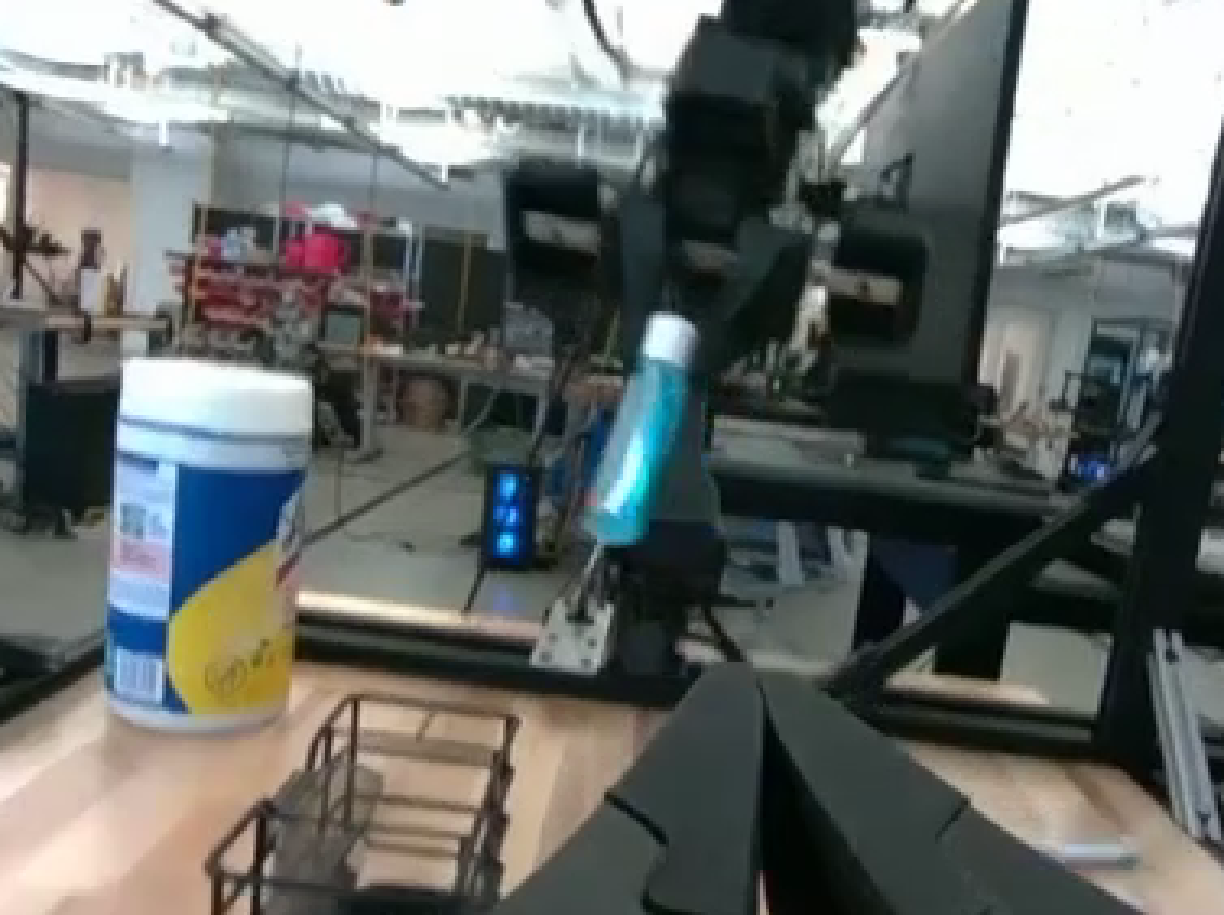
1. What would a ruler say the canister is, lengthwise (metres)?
0.134 m
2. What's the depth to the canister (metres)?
0.381 m
